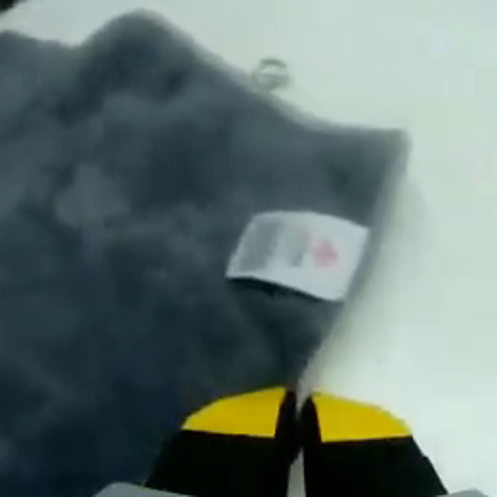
* **distance camera to the white label at x=304, y=251:** 0.146 metres
* **camera range to the grey towel:** 0.134 metres
* **object length the white label at x=304, y=251:** 0.045 metres
